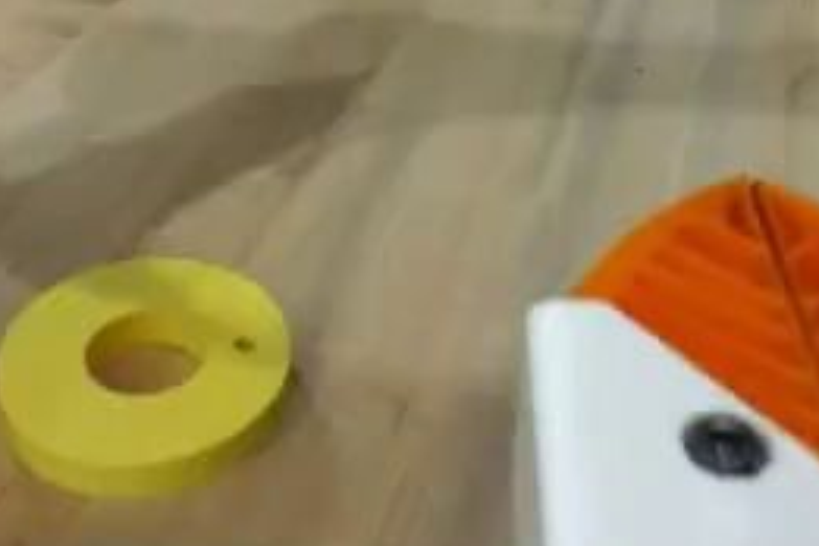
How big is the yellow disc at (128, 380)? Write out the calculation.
Physical span ≈ 8.4 cm
Edges: (6, 411), (286, 341)
Span in pixels = sqrt((286 - 6)^2 + (411 - 341)^2) = 289 px
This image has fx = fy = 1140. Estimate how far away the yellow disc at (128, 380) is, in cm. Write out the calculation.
Depth = focal length * physical span / span in pixels = 1140 * 8.4 / 289 = 33.1 cm
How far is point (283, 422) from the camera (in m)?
0.36
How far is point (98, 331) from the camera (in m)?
0.36
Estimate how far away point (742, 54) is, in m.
0.57
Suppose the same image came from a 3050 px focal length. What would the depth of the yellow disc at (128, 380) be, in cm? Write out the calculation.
Depth = focal length * physical span / span in pixels = 3050 * 8.4 / 289 = 88.7 cm
